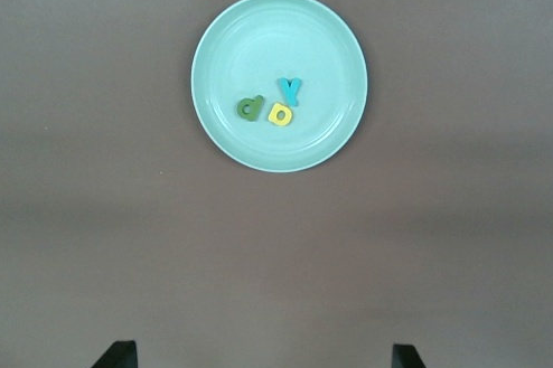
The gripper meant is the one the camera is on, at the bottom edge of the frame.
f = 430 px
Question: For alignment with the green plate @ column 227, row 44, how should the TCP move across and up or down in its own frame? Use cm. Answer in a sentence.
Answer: Adjust 6.4 centimeters to the left and 19.2 centimeters up.

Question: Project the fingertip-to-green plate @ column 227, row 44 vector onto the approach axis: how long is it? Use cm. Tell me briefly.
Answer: The green plate @ column 227, row 44: 34.8 centimeters.

